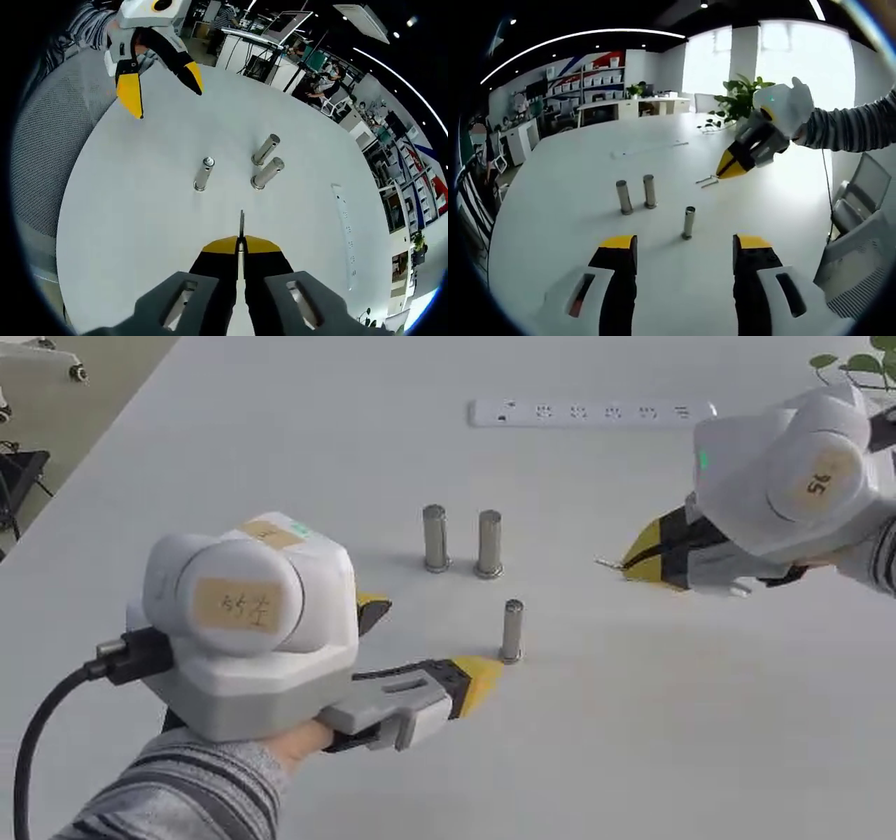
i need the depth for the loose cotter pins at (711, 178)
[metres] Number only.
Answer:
0.377
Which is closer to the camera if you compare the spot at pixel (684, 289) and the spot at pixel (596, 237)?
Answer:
spot at pixel (684, 289)
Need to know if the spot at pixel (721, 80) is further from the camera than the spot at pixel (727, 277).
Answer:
Yes
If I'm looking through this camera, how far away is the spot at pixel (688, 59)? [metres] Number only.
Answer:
3.480
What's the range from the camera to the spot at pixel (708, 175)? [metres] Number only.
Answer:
0.392
